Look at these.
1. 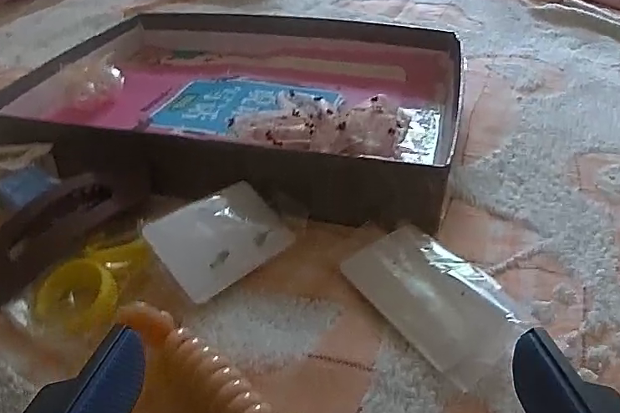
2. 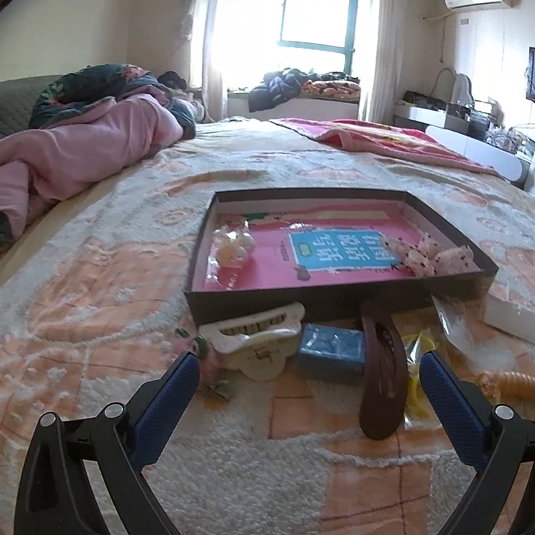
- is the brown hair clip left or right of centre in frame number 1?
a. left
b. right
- a
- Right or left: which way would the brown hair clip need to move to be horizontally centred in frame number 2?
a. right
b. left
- b
